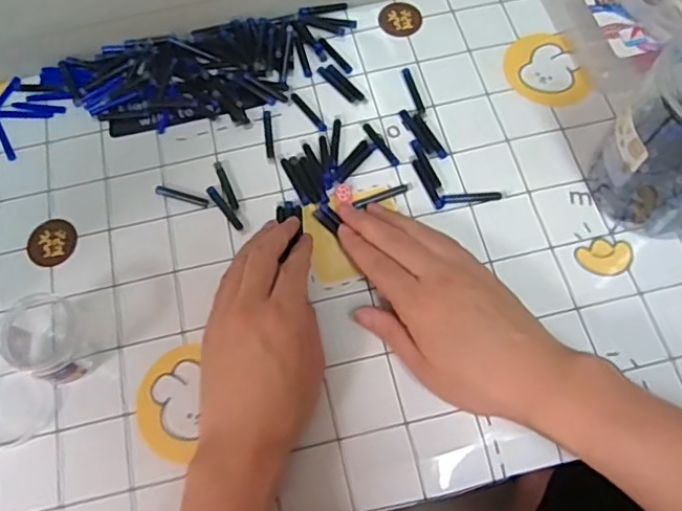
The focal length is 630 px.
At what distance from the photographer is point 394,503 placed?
1.482 feet

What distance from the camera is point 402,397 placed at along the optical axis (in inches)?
18.47

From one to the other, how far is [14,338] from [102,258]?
0.088 m

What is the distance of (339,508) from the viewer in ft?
1.479

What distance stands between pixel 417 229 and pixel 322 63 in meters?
0.188

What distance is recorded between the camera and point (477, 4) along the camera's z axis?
0.594 metres

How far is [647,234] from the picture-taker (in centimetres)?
51.1

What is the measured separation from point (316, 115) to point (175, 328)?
0.214 m

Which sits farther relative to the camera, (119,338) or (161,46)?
(161,46)

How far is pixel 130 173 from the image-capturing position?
20.76 inches

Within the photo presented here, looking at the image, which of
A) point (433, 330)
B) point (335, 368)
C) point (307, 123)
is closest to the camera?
point (433, 330)

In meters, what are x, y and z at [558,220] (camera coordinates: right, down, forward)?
(0.173, -0.031, 0.517)

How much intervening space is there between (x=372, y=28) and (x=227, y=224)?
236 mm

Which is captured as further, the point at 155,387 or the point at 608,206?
the point at 608,206

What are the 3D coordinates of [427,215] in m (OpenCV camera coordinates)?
(0.069, -0.035, 0.514)

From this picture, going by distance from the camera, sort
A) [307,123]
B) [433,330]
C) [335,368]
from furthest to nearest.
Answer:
[307,123] → [335,368] → [433,330]

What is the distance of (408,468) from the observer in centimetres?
45.7

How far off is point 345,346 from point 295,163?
0.157 metres

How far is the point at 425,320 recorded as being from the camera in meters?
0.433

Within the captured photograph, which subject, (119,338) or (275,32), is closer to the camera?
(119,338)

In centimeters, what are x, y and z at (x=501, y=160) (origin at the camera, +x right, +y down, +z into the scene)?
(13.4, -8.2, 53.4)

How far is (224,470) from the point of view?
40.1cm

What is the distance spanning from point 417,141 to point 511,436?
0.775ft
